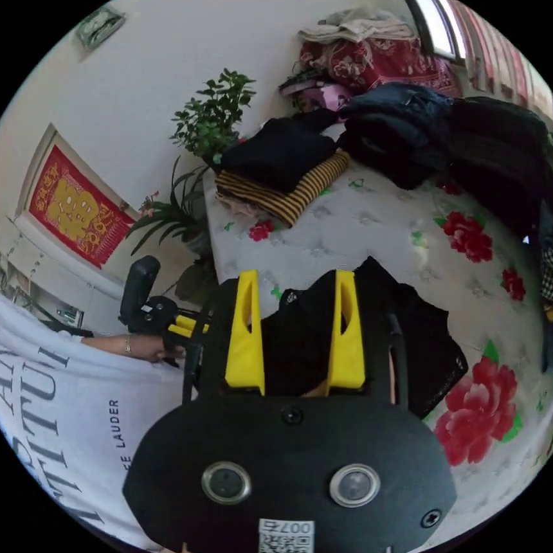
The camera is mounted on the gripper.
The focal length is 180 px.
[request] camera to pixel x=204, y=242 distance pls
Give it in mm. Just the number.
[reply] 1359
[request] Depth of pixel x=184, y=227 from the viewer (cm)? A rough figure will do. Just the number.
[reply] 138
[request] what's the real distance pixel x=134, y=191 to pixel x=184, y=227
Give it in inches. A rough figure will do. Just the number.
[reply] 21
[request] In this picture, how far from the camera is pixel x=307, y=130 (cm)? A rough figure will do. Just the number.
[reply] 45
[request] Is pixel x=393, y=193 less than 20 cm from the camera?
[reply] no
